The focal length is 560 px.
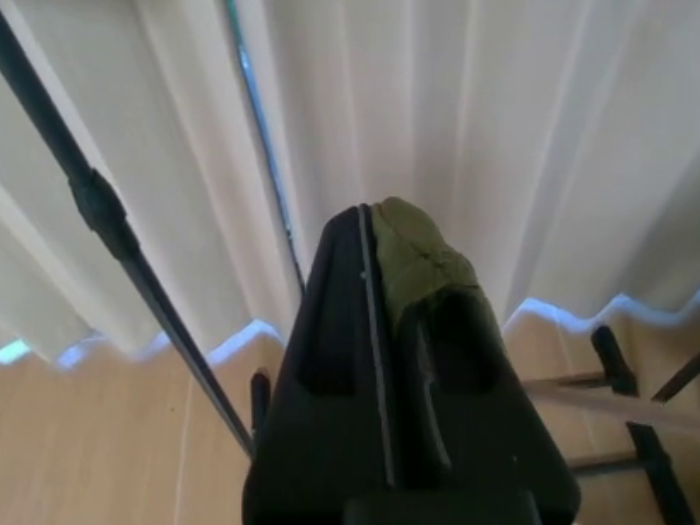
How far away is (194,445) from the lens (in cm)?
116.3

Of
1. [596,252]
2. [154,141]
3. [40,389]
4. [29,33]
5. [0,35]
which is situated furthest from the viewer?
[40,389]

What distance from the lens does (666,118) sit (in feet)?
2.493

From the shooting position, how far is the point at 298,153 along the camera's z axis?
72.4 cm

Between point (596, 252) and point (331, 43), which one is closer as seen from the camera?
point (331, 43)

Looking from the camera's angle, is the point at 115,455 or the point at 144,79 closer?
the point at 144,79

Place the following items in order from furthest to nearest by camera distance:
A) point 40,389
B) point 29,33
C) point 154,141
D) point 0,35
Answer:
point 40,389 → point 154,141 → point 29,33 → point 0,35

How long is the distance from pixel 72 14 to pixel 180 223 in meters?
0.369

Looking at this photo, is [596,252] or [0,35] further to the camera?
[596,252]

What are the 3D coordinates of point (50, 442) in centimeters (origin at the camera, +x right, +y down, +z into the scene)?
(-64.6, 38.7, 119.1)

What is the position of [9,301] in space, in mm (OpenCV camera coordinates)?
(-658, 75, 1058)

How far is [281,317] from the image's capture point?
114.1 cm

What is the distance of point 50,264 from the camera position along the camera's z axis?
0.961 meters

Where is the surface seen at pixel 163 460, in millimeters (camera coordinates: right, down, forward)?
(-386, 408, 1151)

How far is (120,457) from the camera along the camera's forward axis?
45.69 inches

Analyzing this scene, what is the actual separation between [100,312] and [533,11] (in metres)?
0.925

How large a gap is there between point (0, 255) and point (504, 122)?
0.873 m

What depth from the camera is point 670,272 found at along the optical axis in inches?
43.52

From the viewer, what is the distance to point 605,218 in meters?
0.944

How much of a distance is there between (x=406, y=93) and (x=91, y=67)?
0.364m

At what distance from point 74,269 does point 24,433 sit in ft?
1.640

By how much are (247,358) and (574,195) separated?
0.753 meters

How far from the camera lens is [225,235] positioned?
962mm
